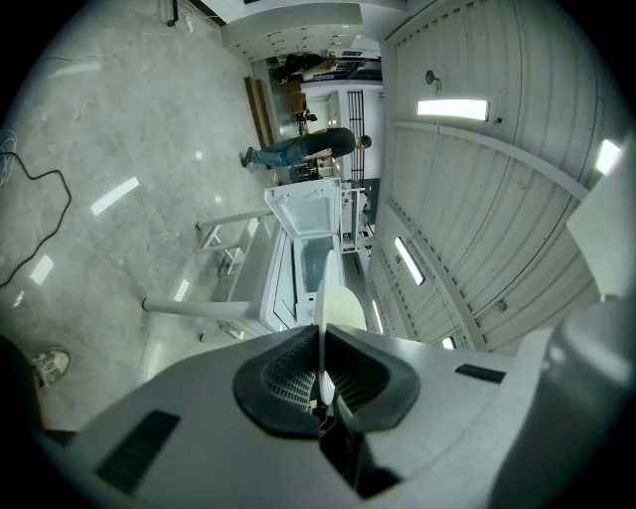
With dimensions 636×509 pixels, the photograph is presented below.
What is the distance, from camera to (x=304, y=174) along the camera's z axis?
3.520m

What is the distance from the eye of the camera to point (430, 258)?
7.315 feet

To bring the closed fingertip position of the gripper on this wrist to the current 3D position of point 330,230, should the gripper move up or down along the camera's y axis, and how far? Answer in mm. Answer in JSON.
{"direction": "up", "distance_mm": 164}

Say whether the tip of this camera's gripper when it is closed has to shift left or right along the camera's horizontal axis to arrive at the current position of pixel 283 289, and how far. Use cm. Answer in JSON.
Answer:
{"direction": "left", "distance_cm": 14.6}

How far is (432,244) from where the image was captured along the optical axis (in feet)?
7.526

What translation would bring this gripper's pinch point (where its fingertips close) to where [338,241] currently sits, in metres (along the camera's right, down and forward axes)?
(0.089, -0.114, 0.636)

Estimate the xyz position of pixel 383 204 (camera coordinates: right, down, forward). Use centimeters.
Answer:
(170.3, -130.2, 371.7)

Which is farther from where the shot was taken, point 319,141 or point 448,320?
point 448,320

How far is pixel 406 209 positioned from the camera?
9.657 feet

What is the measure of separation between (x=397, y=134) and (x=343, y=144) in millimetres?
2048

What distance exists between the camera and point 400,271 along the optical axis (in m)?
3.499

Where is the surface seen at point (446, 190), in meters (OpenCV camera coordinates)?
(1.897, -0.936, 1.741)

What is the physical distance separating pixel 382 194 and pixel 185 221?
12.973 feet

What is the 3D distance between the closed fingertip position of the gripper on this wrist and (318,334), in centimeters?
1.5

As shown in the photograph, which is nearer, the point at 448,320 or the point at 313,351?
the point at 313,351

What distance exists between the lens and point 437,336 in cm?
218.2

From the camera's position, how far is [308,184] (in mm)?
426

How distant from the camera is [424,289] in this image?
2606 millimetres

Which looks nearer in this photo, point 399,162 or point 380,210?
point 399,162

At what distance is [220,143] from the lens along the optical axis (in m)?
1.182

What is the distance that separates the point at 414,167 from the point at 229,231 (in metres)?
3.195

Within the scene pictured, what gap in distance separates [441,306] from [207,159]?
3763 millimetres

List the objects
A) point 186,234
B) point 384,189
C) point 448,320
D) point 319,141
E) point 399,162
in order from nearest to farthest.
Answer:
point 186,234, point 319,141, point 448,320, point 399,162, point 384,189

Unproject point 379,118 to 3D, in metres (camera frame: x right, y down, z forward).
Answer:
(1.464, -3.282, 2.790)

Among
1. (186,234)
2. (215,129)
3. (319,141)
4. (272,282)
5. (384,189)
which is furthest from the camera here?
(384,189)

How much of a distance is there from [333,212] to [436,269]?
2435 millimetres

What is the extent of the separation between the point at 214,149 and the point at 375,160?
3.772m
